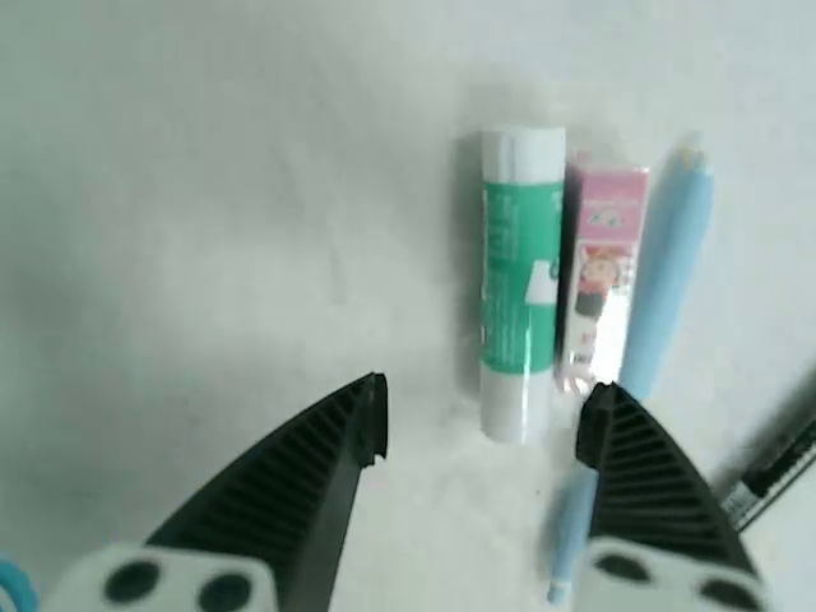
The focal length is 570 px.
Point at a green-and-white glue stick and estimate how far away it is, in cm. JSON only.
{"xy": [517, 300], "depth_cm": 15.2}
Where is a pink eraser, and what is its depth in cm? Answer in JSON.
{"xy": [598, 273], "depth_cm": 15.5}
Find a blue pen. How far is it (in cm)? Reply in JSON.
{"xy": [650, 320], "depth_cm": 16.6}
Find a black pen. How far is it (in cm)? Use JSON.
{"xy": [778, 473], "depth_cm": 17.9}
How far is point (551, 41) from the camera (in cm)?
14.2
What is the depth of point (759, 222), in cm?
15.8
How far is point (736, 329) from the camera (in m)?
0.17
